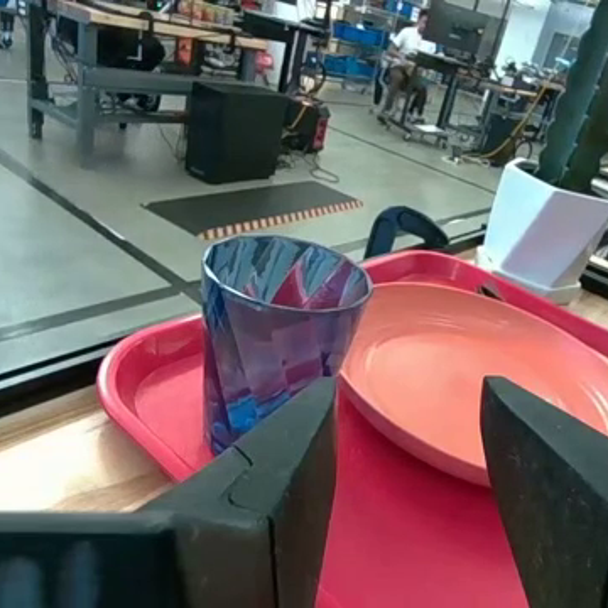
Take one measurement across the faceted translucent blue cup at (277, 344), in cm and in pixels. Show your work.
Real size ≈ 7.4 cm
Endpoints: (205, 344), (348, 344)
Size in the image = 348 − 205 = 143 px
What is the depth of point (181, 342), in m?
0.388
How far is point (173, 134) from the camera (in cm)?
405.9
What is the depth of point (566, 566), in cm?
7.2
